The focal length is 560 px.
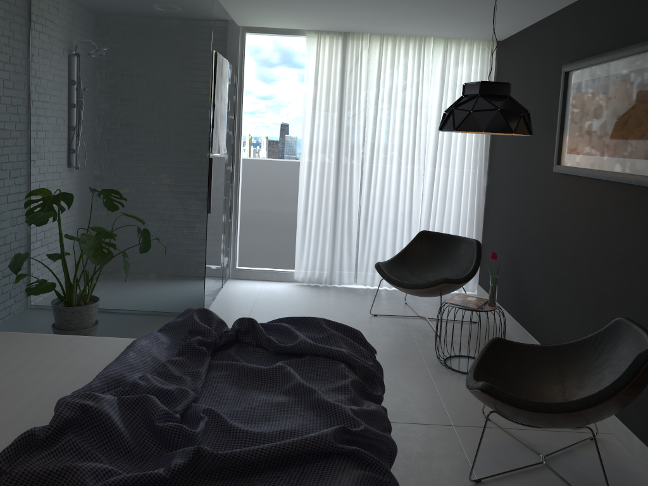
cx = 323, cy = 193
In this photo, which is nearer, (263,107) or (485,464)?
(485,464)

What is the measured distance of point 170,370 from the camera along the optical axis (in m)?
2.20

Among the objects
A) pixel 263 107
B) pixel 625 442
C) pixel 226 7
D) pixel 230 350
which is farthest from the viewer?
pixel 263 107

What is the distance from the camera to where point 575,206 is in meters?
3.57

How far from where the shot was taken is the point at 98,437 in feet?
5.39

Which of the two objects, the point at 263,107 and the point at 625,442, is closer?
the point at 625,442

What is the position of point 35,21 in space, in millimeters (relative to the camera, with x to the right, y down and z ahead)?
(-2192, -1304, 4241)

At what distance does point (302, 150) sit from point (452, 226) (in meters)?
1.67

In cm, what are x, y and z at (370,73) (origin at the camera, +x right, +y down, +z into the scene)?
(45, -116, 539)

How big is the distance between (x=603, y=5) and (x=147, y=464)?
3.38 m

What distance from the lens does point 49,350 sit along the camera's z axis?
2.59m

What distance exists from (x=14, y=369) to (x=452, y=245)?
11.7 feet

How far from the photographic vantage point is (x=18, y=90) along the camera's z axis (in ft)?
13.6

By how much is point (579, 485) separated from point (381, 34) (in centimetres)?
403

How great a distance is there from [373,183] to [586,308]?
2.55 m

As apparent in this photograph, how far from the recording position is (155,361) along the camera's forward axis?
2.25m

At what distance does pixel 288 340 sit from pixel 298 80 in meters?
3.55

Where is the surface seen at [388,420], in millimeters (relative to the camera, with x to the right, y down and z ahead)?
(244, 862, 2119)

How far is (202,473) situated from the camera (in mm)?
1609

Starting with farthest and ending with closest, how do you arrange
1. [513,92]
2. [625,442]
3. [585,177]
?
[513,92] → [585,177] → [625,442]

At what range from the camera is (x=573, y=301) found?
11.6ft

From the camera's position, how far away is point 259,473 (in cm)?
163
